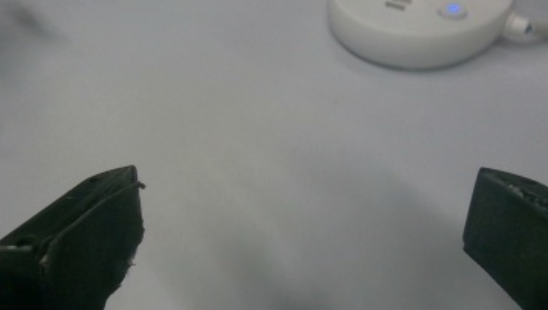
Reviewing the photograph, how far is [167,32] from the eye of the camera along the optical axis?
0.913 feet

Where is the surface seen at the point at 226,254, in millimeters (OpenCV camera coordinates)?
(-23, 48, 161)

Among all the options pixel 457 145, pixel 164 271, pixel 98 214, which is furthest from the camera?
pixel 457 145

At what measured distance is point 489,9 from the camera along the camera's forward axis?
200 mm

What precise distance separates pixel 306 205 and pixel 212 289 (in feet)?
0.199

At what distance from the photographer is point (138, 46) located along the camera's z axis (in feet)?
0.894

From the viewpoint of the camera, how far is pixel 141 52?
266mm

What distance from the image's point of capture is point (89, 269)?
2.55 inches

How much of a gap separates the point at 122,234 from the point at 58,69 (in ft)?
0.827

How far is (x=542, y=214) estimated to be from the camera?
67 millimetres

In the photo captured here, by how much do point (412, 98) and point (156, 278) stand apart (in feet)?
0.580

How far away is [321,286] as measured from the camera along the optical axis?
147 millimetres

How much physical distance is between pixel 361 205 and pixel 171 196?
102mm

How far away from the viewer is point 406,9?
0.209 meters

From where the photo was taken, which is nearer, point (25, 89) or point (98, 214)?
point (98, 214)

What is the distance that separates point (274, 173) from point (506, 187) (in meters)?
0.122

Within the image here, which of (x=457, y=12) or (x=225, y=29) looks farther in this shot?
(x=225, y=29)

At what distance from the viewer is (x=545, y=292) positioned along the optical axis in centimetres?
6.7

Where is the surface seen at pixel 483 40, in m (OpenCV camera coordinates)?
(0.125, -0.068, 0.200)

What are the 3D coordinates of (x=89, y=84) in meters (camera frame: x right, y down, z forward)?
(-0.141, -0.054, 0.251)

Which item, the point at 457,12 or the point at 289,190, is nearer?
the point at 289,190

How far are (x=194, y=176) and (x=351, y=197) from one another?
0.088 meters

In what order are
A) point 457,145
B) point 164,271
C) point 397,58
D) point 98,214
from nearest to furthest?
point 98,214 → point 164,271 → point 457,145 → point 397,58
